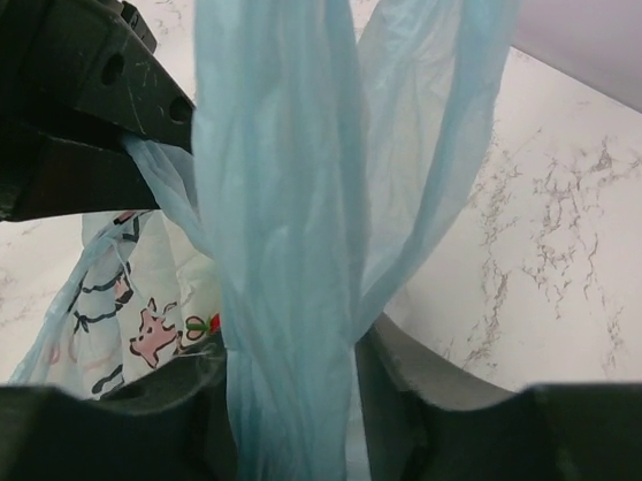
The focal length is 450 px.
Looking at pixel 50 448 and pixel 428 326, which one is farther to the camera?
pixel 428 326

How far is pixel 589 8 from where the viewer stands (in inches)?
18.86

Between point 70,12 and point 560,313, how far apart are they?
0.412m

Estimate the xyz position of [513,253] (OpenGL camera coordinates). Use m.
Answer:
(0.180, -0.012, -0.421)

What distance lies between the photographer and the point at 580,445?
31mm

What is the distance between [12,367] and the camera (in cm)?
40.4

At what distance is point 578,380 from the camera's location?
36.3cm

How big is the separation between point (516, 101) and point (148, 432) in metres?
0.549

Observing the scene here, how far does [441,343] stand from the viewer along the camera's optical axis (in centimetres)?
38.6

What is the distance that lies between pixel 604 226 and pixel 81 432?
1.598 ft

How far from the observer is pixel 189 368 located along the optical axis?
3.41 inches

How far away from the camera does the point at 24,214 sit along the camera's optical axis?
0.097 meters

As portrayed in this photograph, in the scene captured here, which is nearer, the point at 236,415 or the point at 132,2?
the point at 236,415

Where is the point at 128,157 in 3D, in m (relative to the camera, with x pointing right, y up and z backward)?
(-0.053, 0.023, -0.123)

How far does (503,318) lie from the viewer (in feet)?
1.287

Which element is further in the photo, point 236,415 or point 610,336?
point 610,336

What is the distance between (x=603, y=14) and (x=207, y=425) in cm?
57.8

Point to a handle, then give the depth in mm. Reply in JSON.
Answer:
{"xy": [282, 256], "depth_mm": 98}
